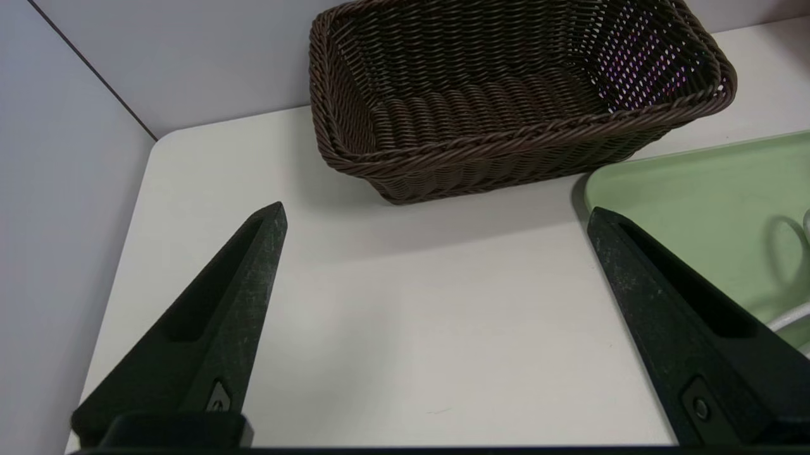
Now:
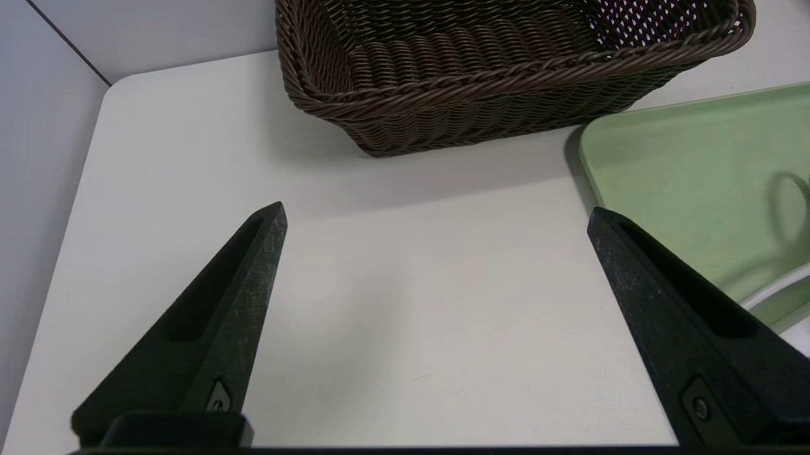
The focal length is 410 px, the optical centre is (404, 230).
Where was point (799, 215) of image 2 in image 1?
[796, 258]
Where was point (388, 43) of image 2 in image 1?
[406, 100]
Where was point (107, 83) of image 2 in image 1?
[154, 138]
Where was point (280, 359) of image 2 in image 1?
[310, 394]
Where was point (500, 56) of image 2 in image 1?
[510, 111]
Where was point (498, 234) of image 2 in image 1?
[511, 276]
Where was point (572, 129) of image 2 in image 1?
[578, 177]
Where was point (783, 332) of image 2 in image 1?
hidden
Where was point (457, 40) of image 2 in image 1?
[470, 96]
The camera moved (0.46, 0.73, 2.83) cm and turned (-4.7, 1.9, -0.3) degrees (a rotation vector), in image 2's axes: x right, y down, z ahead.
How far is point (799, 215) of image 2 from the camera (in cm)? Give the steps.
Same point in image 1: (796, 258)
Lens distortion: small
With the camera's turn undone = (796, 258) rotated by (4.7, -1.9, 0.3) degrees = (770, 226)
Disparity in x = 770 - 799 = -29 px
Pixels from centre = 770 - 404 = 366 px
Depth = (focal length × move right - pixels from centre × move ahead) / disparity = (410 × 0.46 - 366 × 2.83) / (-29) = (188.6 - 1035.78) / (-29) = -847.18 / (-29) = 29.2 cm
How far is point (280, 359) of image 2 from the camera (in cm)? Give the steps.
Same point in image 1: (310, 394)
Lens distortion: small
With the camera's turn undone = (310, 394) rotated by (4.7, -1.9, 0.3) degrees = (298, 357)
Disparity in x = 298 - 280 = 18 px
Pixels from centre = 298 - 404 = -106 px
Depth = (focal length × move right - pixels from centre × move ahead) / disparity = (410 × 0.46 - (-106) × 2.83) / 18 = (188.6 - (-299.98)) / 18 = 488.58 / 18 = 27.1 cm
